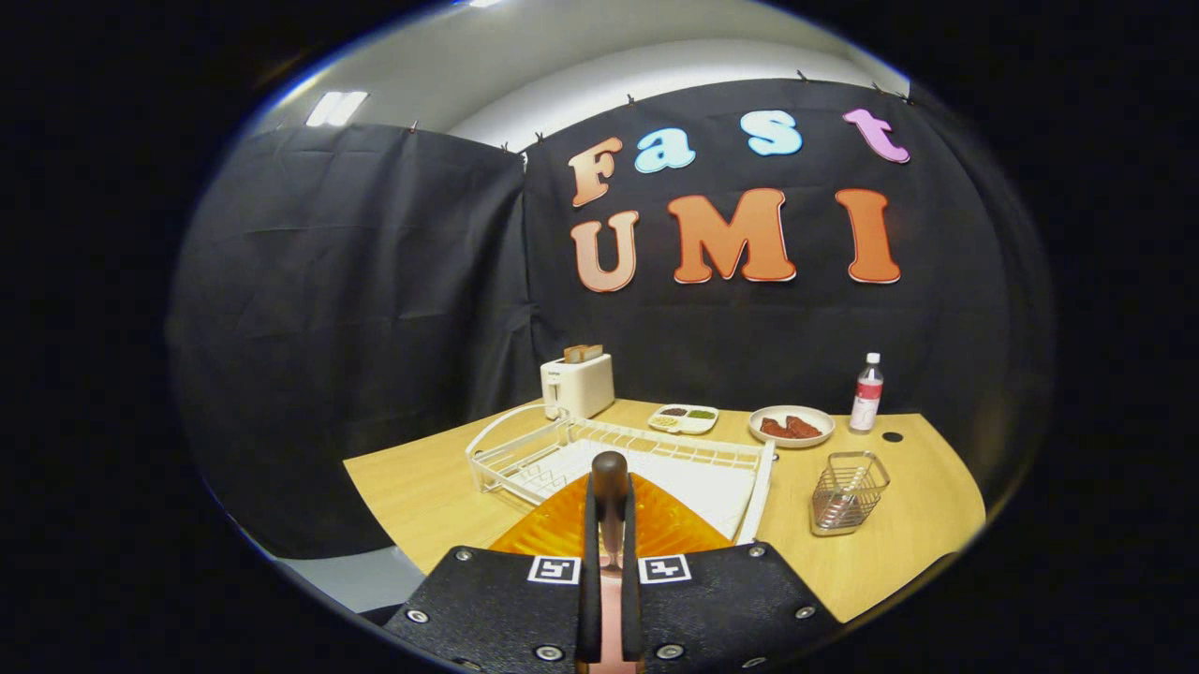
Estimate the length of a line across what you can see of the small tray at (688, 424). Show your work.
Physical span: about 15.2 cm
Opposite edges: (649, 416), (716, 420)
Span in pixels = sqrt((716 - 649)^2 + (420 - 416)^2) = 67 px
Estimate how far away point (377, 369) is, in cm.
77.4
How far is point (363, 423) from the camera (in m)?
0.734
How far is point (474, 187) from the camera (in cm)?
99.8
